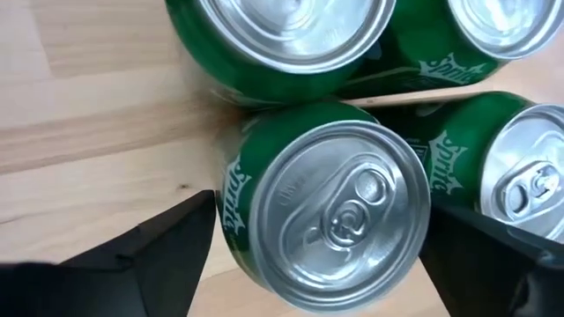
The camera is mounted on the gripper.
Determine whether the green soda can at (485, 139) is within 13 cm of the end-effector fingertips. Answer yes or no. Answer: Yes
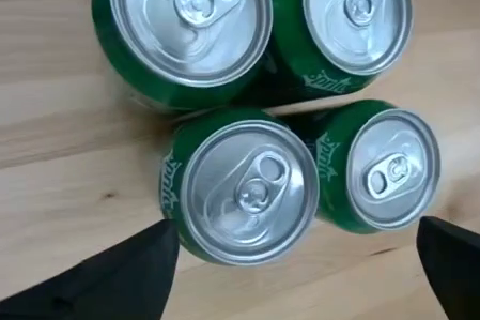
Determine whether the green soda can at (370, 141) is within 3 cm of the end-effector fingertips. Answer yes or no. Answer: No
